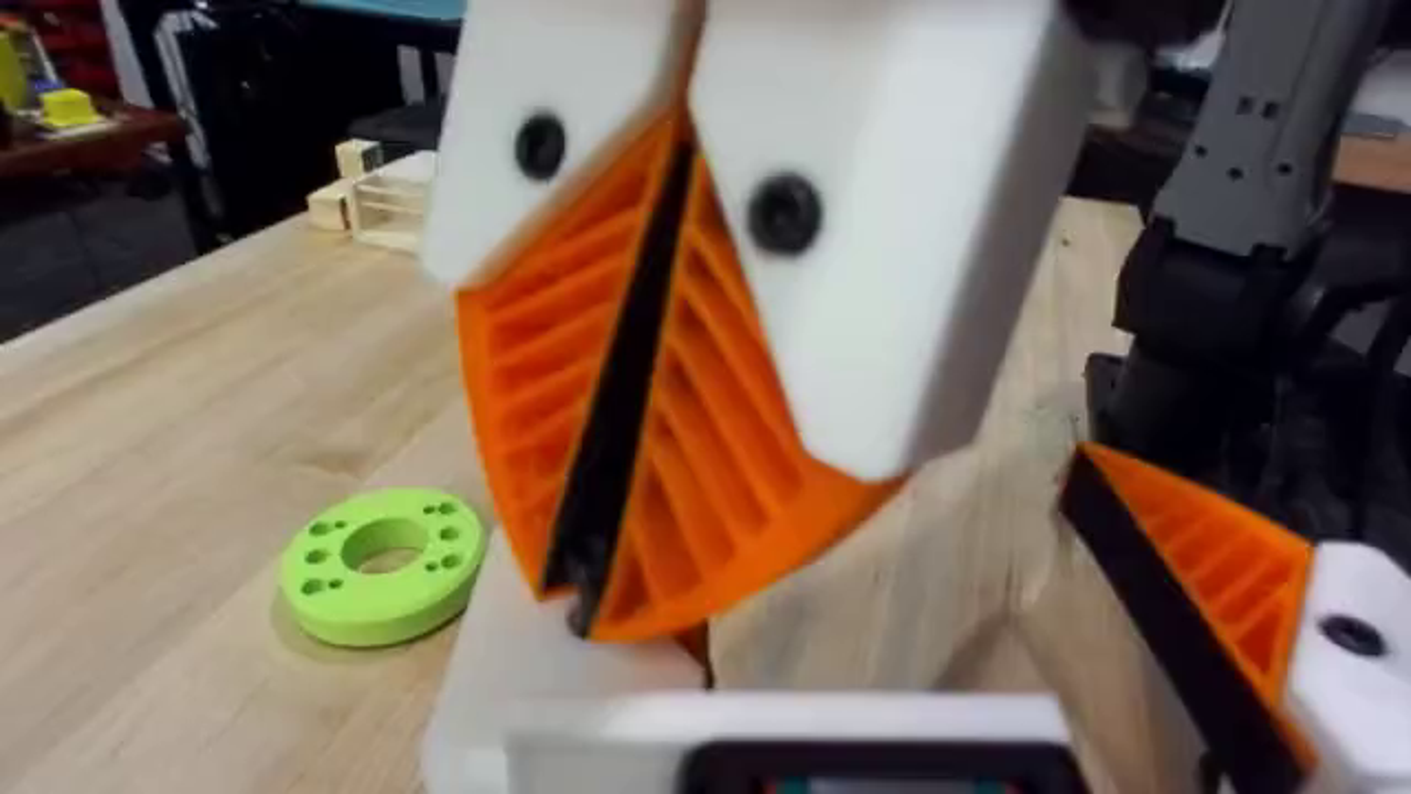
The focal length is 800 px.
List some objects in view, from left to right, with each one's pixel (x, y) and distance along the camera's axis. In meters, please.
yellow plastic object: [62, 109]; 1.324 m
wooden block: [327, 206]; 0.720 m
green plastic ring: [329, 592]; 0.343 m
wooden block: [356, 157]; 0.748 m

